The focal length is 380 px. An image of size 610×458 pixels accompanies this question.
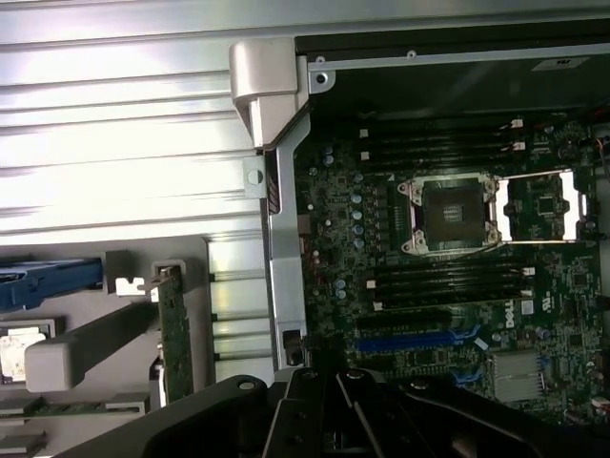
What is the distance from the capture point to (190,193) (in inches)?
14.56

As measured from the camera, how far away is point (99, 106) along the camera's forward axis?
36.7cm

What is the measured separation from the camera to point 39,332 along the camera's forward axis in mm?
349

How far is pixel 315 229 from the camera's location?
0.35 m

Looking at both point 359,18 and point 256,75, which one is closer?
point 256,75

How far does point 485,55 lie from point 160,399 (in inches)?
12.72

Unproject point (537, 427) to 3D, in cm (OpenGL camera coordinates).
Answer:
(5.1, -4.2, -8.1)

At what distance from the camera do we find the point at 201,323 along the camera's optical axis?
36.8cm

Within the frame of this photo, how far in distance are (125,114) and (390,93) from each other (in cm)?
25.7

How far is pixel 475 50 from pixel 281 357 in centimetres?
19.9

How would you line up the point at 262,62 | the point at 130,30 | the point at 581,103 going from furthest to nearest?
1. the point at 130,30
2. the point at 581,103
3. the point at 262,62

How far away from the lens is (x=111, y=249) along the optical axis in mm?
365

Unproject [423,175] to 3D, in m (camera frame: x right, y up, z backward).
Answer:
(0.113, 0.055, -0.353)

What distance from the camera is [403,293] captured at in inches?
13.87

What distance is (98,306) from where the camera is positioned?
36.5 centimetres

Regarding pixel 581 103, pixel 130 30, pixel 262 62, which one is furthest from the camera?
pixel 130 30

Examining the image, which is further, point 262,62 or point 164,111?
point 164,111

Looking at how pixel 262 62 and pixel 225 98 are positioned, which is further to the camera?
pixel 225 98

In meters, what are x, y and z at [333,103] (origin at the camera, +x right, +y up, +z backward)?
(0.022, 0.099, -0.285)

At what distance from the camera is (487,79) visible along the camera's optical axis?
0.27 m

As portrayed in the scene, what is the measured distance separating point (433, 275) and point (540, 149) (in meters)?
0.16

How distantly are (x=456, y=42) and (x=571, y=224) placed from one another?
199 mm

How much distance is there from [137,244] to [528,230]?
379mm
